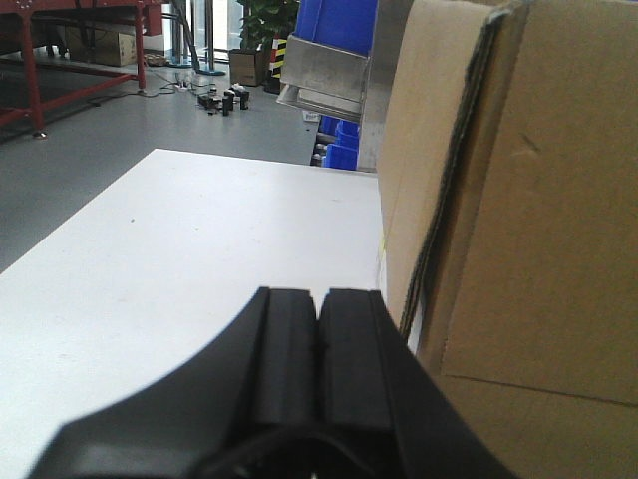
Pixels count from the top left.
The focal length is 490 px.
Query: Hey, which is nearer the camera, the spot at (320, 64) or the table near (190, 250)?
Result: The table near (190, 250).
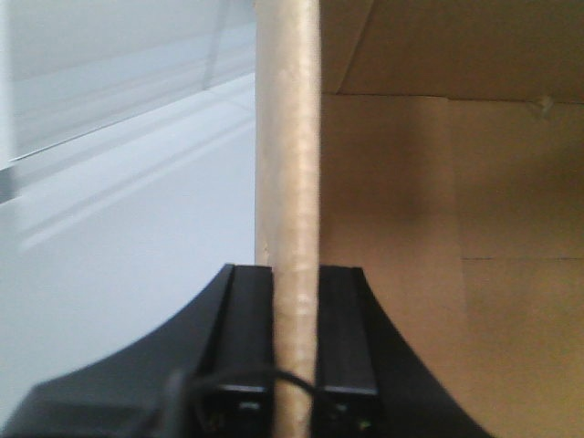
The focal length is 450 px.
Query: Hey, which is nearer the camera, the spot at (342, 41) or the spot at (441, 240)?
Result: The spot at (342, 41).
